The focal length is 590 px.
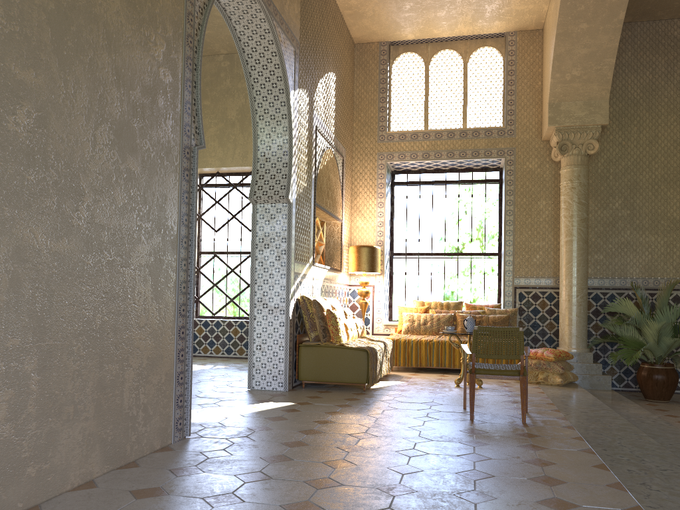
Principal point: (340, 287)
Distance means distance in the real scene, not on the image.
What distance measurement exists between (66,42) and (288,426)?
4.53 meters

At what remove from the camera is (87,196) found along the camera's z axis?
4609 mm

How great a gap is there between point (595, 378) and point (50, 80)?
36.9ft

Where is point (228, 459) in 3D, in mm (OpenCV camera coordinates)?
(-1026, 1581, 5424)

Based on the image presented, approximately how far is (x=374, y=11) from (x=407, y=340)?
7.34 metres

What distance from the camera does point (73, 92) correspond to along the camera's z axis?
14.5 feet

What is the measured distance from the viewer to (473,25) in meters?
13.7

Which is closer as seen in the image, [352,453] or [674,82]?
[352,453]

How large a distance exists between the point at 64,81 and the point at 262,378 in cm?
623

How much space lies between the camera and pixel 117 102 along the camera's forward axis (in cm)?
498

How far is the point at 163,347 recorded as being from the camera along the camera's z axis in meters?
5.78

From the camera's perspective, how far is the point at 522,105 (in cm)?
1380

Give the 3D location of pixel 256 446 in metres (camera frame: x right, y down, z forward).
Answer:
(-0.84, 1.60, 5.92)

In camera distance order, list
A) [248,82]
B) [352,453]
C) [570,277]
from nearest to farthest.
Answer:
1. [352,453]
2. [248,82]
3. [570,277]

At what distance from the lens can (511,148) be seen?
13.8 m

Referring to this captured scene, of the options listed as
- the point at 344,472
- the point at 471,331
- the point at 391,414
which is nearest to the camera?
the point at 344,472

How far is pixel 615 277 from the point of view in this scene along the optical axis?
521 inches

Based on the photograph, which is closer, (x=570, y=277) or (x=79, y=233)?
(x=79, y=233)

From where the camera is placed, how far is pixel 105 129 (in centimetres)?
482

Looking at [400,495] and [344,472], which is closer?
[400,495]

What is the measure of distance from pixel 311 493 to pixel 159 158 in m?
3.40

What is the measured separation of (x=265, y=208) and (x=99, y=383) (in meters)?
5.49

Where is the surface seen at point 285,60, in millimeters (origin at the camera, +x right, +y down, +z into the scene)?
(-872, -3624, 9355)
